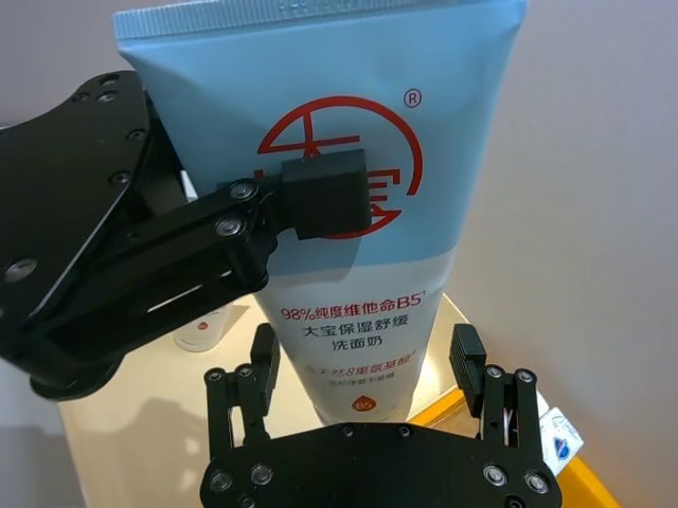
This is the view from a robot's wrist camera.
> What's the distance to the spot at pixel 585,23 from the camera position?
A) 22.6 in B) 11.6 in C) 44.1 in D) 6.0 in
B
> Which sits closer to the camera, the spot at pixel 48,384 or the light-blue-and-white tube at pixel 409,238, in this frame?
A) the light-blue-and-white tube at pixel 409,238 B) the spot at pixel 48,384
B
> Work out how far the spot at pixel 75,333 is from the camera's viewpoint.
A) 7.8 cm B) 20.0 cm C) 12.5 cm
A
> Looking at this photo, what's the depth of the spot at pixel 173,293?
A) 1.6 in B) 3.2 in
B
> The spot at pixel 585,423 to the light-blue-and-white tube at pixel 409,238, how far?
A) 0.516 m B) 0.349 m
B
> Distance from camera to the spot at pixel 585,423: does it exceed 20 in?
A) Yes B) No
B
